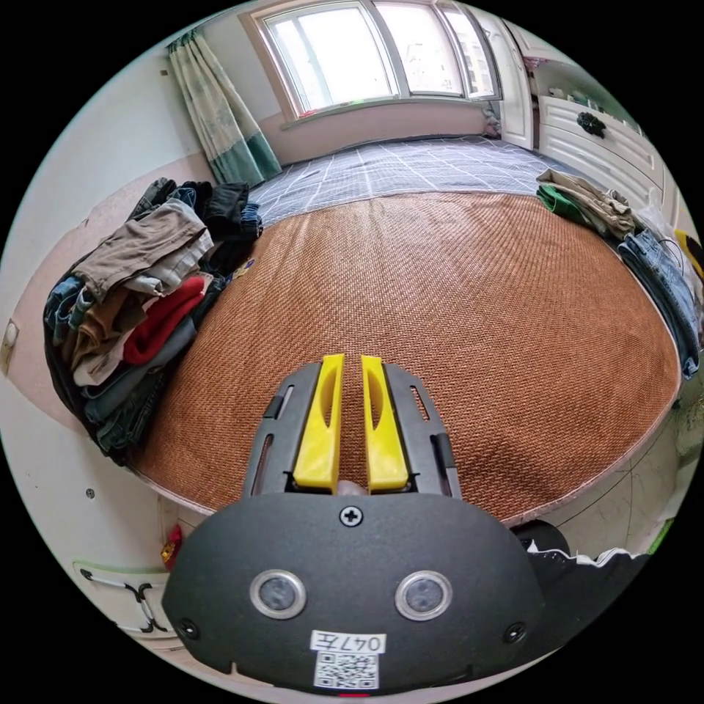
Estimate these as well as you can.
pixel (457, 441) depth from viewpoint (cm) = 38.1
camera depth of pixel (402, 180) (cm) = 128.7
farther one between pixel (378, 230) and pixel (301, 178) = pixel (301, 178)
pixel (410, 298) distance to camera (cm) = 62.0
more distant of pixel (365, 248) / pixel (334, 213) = pixel (334, 213)
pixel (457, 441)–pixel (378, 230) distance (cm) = 95.0
